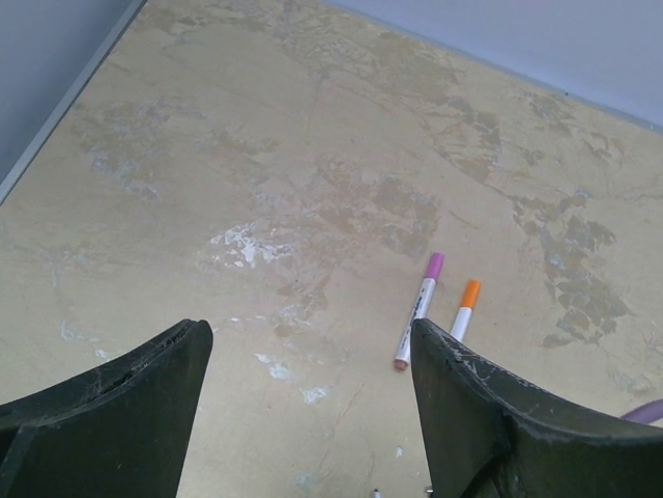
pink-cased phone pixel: not in frame
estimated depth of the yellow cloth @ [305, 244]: not visible
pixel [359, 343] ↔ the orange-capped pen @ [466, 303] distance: 11.5 centimeters
